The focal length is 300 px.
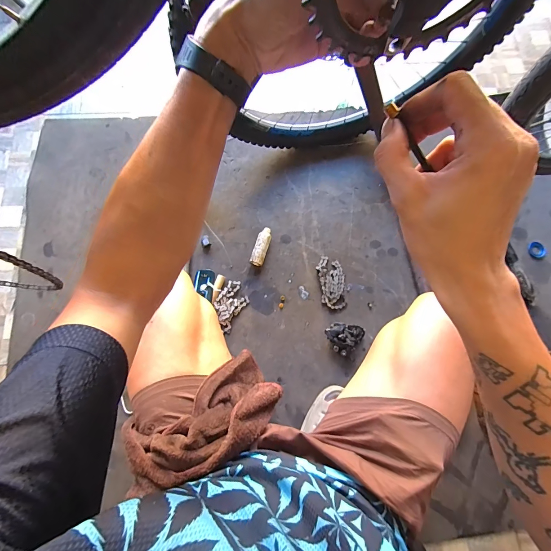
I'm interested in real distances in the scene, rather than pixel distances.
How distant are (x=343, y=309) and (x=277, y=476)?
54.7cm

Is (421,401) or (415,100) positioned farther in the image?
(421,401)

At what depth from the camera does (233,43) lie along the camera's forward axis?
239 millimetres

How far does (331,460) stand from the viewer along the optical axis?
1.494ft

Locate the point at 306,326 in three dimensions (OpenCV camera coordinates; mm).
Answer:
(90, 146, 858)

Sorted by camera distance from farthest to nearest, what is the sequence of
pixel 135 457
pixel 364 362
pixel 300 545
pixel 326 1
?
pixel 364 362 > pixel 135 457 > pixel 300 545 > pixel 326 1

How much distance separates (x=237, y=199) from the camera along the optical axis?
951 mm

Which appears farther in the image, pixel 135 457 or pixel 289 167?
pixel 289 167

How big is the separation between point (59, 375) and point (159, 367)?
1.006 feet

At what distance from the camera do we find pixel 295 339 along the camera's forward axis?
33.33 inches

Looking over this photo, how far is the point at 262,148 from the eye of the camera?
964 millimetres

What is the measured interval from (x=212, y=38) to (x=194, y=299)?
1.411 ft

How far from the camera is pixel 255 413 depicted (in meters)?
0.489

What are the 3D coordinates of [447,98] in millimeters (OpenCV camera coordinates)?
(104, -107, 180)

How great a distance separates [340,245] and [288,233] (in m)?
0.165

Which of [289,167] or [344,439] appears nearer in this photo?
[344,439]

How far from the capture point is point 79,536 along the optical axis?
0.573 ft

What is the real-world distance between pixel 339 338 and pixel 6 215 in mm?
1087

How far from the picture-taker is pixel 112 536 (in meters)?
0.189

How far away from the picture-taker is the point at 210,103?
254 mm

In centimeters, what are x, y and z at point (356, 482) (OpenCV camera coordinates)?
(12.0, 30.6, 44.1)

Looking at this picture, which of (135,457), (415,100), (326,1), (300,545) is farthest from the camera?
(135,457)

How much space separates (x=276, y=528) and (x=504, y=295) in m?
0.287
